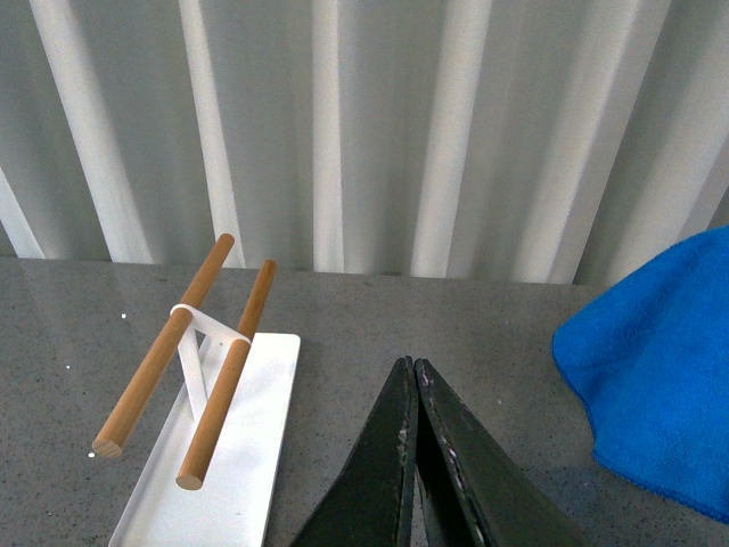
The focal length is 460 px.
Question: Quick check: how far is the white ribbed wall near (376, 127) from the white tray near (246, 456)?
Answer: Around 39.9 centimetres.

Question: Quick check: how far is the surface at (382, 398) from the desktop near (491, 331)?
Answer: Around 50.8 centimetres.

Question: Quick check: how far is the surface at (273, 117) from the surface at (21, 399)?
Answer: Around 41.2 centimetres.

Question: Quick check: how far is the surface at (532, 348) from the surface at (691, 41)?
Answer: Around 38.7 centimetres.

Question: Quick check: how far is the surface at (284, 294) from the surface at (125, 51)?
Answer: Around 34.6 centimetres.

